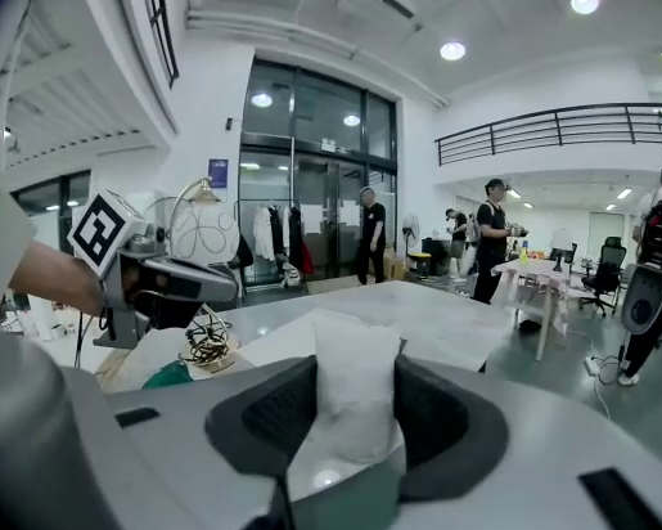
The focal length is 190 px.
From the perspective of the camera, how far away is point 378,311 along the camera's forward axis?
26.18 inches

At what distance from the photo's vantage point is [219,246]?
33.5cm

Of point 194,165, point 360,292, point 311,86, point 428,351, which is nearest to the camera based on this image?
point 428,351

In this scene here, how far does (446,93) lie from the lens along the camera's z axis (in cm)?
355.3

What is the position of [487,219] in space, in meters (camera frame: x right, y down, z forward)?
(1.573, -0.469, 1.563)

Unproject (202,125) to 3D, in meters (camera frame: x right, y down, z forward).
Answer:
(-1.968, -2.026, 2.303)

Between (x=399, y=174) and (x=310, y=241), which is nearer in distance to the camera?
(x=310, y=241)

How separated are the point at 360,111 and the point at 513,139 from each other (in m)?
3.404

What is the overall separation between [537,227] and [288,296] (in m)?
7.125

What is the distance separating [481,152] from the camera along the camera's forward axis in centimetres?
330.5

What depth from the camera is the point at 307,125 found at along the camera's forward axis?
3234mm

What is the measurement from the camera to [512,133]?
2552 millimetres

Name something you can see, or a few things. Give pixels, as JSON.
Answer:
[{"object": "white pouch", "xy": [355, 378]}]

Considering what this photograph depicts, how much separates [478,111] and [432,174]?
200.3 cm

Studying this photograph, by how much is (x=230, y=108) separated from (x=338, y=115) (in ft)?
6.900

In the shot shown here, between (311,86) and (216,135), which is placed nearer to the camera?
(216,135)

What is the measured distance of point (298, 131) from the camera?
3192mm

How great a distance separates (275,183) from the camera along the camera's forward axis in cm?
316.4
